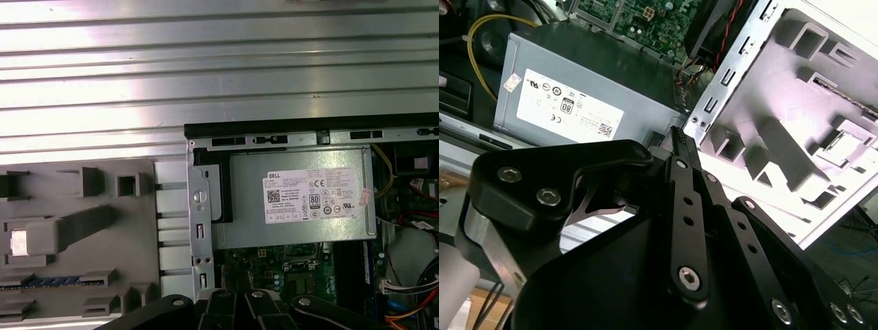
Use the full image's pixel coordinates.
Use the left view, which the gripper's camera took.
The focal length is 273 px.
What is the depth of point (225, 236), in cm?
22.3
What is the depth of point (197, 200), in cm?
21.1
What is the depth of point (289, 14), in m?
0.393
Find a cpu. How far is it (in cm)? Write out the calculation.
Location: (21, 242)
Opposite edges: (17, 229), (19, 256)
Apparent size = √((19 − 17)² + (256 − 229)²) = 27 px
Physical size ≈ 3.5 cm
Distance = focal length × physical size ÷ apparent size = 273 × 3.5 ÷ 27 = 35.4 cm
